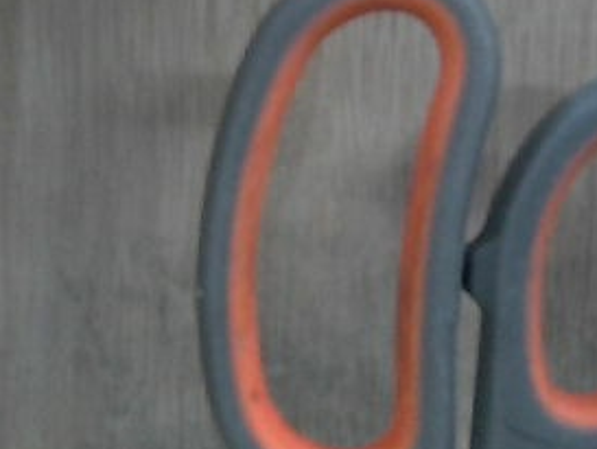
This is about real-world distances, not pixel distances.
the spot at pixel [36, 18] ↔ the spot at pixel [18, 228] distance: 0.036m
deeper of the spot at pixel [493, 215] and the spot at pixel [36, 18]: the spot at pixel [36, 18]
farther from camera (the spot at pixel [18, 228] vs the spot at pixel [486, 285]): the spot at pixel [18, 228]
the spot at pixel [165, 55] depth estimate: 0.173m
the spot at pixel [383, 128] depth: 0.169m
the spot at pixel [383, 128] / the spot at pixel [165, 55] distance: 0.038m
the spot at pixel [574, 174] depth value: 0.124m
